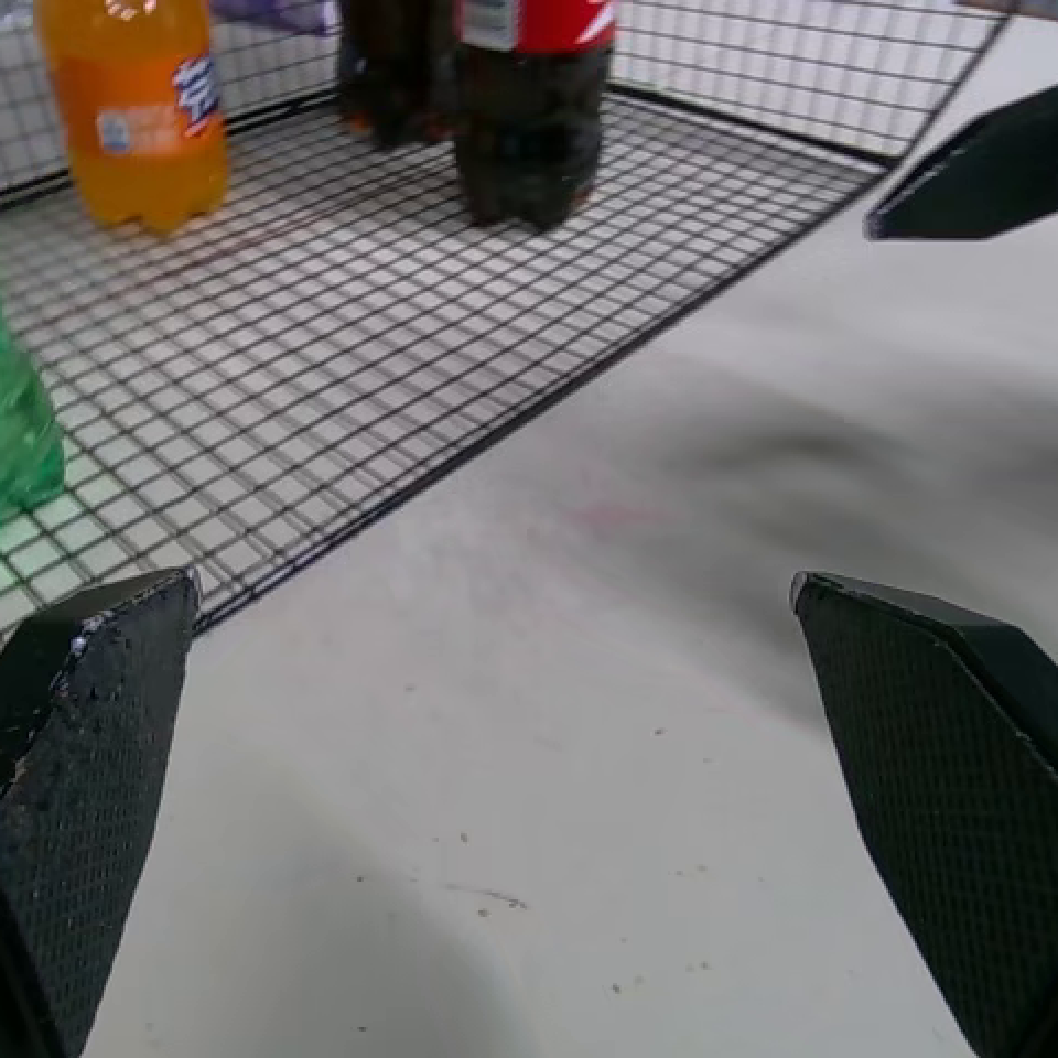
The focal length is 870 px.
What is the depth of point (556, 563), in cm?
21.2
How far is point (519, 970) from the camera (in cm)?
14.2
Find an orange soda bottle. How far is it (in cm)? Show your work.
Pixel: (128, 60)
Edges: (63, 122), (218, 100)
Span in the image = sqrt((218 - 63)^2 + (122 - 100)^2) = 157 px
Physical span ≈ 5.6 cm
Depth = focal length * physical span / span in the image = 870 * 5.6 / 157 = 31.0 cm
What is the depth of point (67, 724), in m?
0.068
